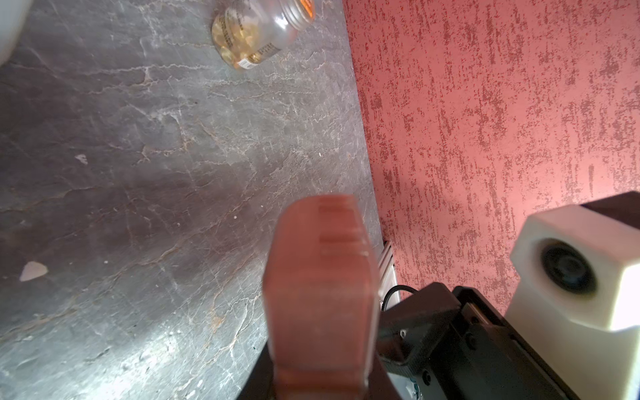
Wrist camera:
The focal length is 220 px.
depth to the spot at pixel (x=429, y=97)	58 centimeters
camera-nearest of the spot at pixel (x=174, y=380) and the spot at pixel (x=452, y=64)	the spot at pixel (x=174, y=380)
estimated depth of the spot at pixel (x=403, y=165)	64 centimeters
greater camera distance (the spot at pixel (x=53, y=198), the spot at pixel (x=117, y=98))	the spot at pixel (x=117, y=98)
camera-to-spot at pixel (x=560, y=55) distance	46 centimeters
